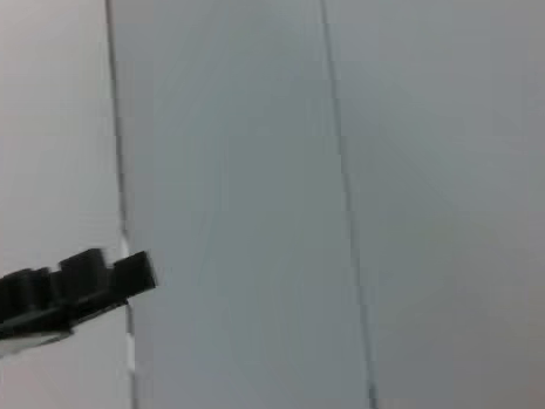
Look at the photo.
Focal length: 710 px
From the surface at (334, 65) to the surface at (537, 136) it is 23.1 cm.
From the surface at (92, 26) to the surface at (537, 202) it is 72.8 cm.
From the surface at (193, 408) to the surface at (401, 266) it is 36.1 cm.
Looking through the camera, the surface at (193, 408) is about 84.1 cm away.
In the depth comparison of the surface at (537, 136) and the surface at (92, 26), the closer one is the surface at (537, 136).
